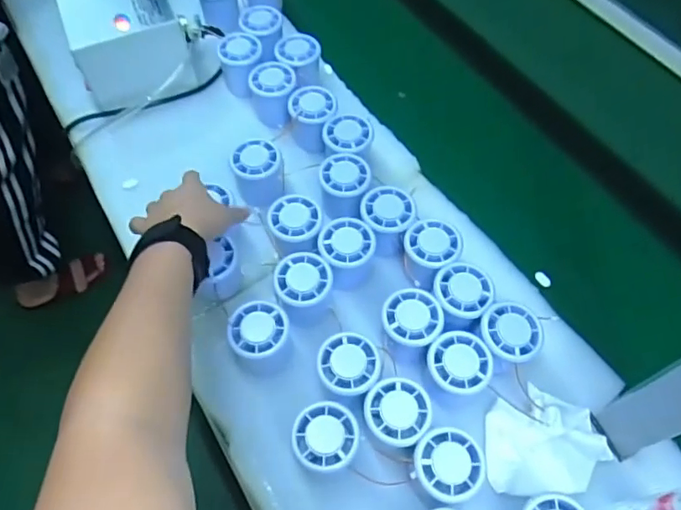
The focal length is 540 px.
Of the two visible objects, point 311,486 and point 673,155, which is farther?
point 673,155

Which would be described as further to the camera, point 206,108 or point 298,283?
point 206,108

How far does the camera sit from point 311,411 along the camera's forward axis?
1.482 ft

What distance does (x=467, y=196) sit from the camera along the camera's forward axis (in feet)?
2.484

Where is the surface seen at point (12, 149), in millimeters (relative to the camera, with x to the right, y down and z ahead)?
(-606, -195, 1001)

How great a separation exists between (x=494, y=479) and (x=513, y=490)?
0.017 m

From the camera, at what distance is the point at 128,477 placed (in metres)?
0.243

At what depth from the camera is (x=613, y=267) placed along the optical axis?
59.8 centimetres

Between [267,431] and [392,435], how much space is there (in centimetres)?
12.1

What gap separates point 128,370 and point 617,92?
2.833ft

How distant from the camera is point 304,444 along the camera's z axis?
0.438m

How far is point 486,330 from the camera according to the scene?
0.482 metres

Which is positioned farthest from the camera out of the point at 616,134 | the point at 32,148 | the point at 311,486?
the point at 32,148

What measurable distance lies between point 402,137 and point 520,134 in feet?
0.581

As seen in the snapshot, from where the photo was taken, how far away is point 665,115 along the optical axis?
0.796 m

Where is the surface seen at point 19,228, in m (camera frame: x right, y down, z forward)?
(-0.668, -0.055, 1.127)

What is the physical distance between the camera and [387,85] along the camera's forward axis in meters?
0.792

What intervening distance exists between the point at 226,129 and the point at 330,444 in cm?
42.2

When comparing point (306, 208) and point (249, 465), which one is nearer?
point (249, 465)

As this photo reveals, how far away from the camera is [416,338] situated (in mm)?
486

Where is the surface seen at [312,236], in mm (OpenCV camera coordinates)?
(-28, -19, 538)

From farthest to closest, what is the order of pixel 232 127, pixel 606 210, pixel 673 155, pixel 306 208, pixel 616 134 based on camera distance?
pixel 616 134
pixel 673 155
pixel 232 127
pixel 606 210
pixel 306 208

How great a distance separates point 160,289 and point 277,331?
148 mm
